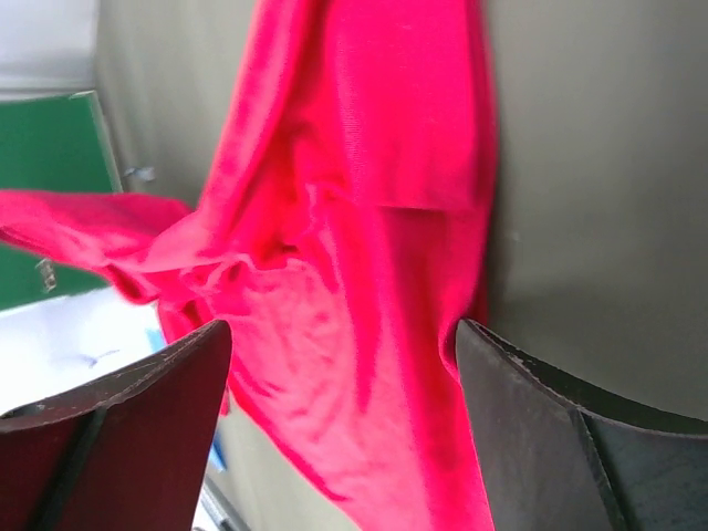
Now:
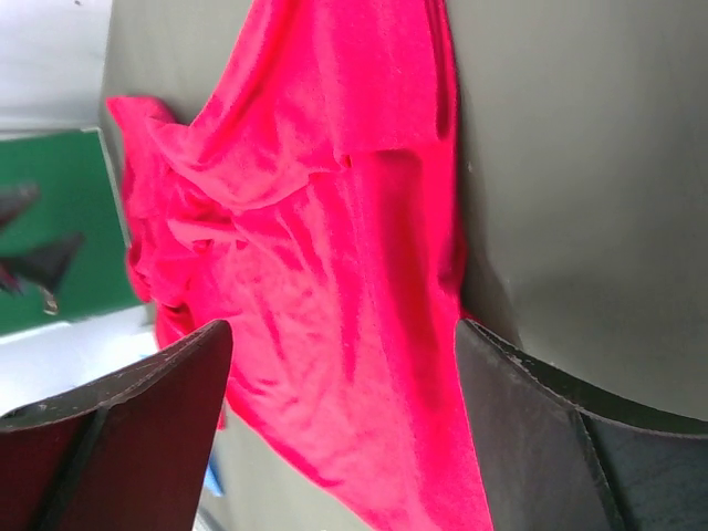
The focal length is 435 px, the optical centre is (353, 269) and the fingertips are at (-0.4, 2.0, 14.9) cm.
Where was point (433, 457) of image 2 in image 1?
[448, 510]
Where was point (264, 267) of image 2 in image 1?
[279, 279]
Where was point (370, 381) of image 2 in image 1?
[384, 417]
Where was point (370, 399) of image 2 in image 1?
[384, 435]
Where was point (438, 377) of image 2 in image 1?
[455, 435]
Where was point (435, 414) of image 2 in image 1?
[451, 470]
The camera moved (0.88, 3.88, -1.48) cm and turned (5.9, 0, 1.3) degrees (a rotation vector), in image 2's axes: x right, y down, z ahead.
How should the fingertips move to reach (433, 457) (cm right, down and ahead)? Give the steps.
Same point in image 1: (448, 510)
Lens distortion: small
Without the rotation = (448, 510) rotated by (-5.9, 0, -1.3) degrees = (461, 570)
Disparity in y = 570 - 457 = 113 px
Pixels from centre = 570 - 269 = 301 px
Depth = (focal length * move down - pixels from centre * move ahead) / disparity = (435 * 3.88 - 301 * (-1.48)) / 113 = (1687.8 - (-445.48)) / 113 = 2133.28 / 113 = 18.9 cm
Right of the camera = (x - centre x) * depth / focal length = (433 - 353) * 18.9 / 435 = 3.5 cm
Down from the camera = (y - centre y) * depth / focal length = (457 - 269) * 18.9 / 435 = 8.2 cm
Offset = (right, down, depth) - fingertips = (3.5, 8.2, 18.9) - (-0.4, 2.0, 14.9) = (3.9, 6.2, 4.0) cm
Is that point where the fingertips would close? no
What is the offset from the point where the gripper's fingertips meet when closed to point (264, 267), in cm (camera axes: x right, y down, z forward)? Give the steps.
Same point in image 1: (279, 279)
Lens distortion: small
Without the rotation = (279, 279) rotated by (-5.9, 0, -1.3) degrees = (279, 326)
Disparity in y = 326 - 267 = 59 px
Pixels from centre = 326 - 269 = 57 px
Depth = (focal length * move down - pixels from centre * move ahead) / disparity = (435 * 3.88 - 57 * (-1.48)) / 59 = (1687.8 - (-84.36)) / 59 = 1772.16 / 59 = 30.0 cm
Right of the camera = (x - centre x) * depth / focal length = (264 - 353) * 30.0 / 435 = -6.1 cm
Down from the camera = (y - centre y) * depth / focal length = (267 - 269) * 30.0 / 435 = -0.1 cm
Offset = (right, down, depth) - fingertips = (-6.1, -0.1, 30.0) - (-0.4, 2.0, 14.9) = (-5.7, -2.1, 15.1) cm
Is that point where the fingertips would close? no
